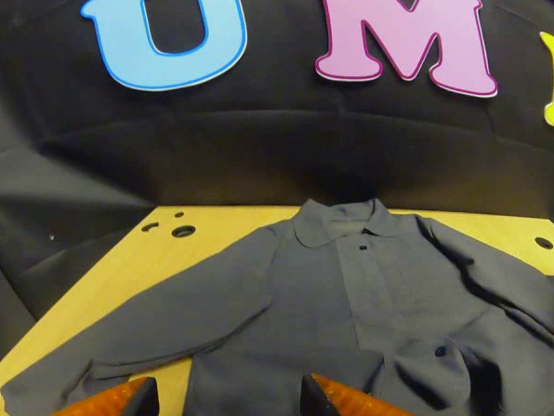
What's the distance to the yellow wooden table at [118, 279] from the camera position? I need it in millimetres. approximately 454 millimetres
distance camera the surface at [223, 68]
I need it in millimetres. approximately 485 millimetres
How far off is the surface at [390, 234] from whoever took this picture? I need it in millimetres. approximately 558 millimetres
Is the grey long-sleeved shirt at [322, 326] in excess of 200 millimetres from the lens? yes
